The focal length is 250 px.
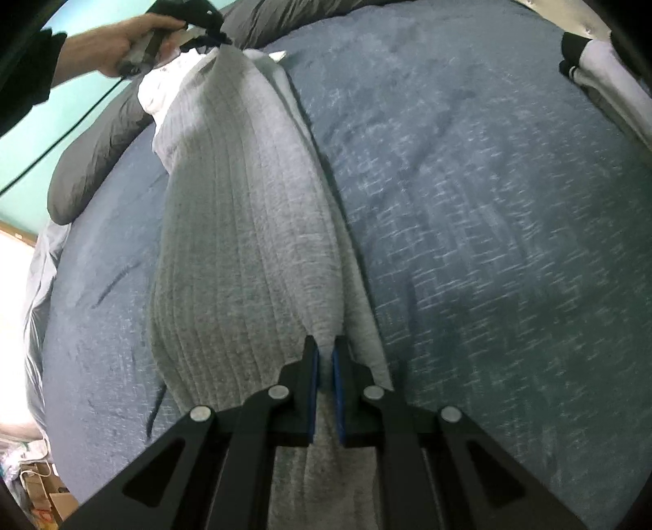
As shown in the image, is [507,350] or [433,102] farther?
[433,102]

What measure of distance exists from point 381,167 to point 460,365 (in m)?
0.14

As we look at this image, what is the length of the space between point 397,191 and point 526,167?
10.2 cm

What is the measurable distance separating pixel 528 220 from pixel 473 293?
6.3 cm

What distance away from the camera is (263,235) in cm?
15.2

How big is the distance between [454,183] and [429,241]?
0.05 meters

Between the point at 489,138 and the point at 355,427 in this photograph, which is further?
the point at 489,138

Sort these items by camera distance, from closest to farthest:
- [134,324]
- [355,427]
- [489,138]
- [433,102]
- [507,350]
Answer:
[355,427] → [507,350] → [489,138] → [433,102] → [134,324]

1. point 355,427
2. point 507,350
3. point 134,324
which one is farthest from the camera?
point 134,324

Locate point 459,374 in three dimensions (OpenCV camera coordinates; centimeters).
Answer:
(6.9, 4.9, 10.7)

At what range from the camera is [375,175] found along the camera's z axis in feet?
0.54

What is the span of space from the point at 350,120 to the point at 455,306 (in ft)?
0.58

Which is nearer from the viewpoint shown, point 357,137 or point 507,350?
point 507,350

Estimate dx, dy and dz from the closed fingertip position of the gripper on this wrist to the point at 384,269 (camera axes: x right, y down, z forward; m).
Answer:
(0.034, -0.041, 0.011)

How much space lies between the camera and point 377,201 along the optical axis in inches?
6.19

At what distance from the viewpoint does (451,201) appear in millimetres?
140

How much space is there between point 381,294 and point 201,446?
0.371 feet

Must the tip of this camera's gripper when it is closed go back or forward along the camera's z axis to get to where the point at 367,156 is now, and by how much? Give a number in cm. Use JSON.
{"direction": "forward", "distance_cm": 4.2}

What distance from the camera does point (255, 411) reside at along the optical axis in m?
0.07

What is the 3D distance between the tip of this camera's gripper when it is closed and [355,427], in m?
0.06

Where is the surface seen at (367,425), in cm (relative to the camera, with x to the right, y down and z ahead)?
(1.3, 4.5, 6.6)

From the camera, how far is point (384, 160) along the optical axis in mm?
166

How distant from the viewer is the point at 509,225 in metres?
0.12

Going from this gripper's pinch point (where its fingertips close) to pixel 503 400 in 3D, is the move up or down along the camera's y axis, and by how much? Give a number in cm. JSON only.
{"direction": "down", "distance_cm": 2.7}

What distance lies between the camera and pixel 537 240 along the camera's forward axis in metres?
0.11

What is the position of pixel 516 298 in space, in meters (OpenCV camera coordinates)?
(0.104, 0.011, 0.106)

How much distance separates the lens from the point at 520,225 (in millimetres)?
115
